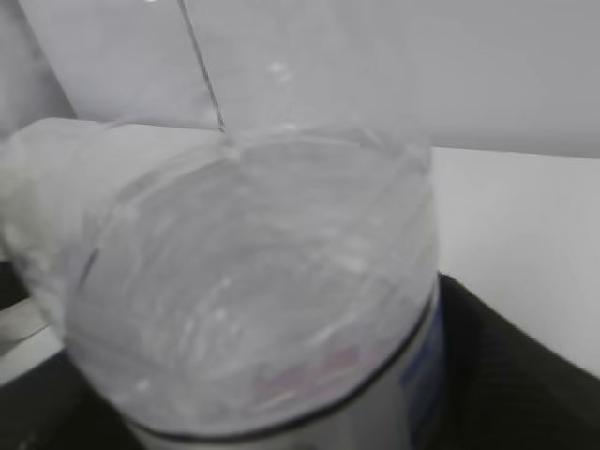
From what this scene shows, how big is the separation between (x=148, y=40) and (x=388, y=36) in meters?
0.283

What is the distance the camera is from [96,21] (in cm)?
53.5

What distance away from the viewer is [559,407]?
0.218ft

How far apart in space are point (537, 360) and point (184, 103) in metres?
0.507

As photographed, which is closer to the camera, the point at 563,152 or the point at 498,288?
the point at 498,288

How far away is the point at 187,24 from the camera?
45.6cm

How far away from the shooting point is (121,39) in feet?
1.732

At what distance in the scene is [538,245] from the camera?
0.808 ft

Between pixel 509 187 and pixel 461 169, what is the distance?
0.039 meters

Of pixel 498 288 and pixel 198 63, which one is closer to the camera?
pixel 498 288

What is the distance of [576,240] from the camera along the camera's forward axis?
9.52 inches

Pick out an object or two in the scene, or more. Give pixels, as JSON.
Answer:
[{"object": "bottle", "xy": [253, 300]}]

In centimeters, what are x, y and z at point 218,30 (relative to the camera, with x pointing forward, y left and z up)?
(43.6, 7.9, 16.8)

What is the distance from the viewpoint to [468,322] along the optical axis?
0.094m

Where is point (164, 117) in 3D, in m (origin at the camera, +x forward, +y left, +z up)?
(0.569, 0.170, 0.111)

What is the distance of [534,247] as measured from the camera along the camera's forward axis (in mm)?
245

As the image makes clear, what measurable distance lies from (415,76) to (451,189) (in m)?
0.101

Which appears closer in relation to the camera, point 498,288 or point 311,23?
point 498,288
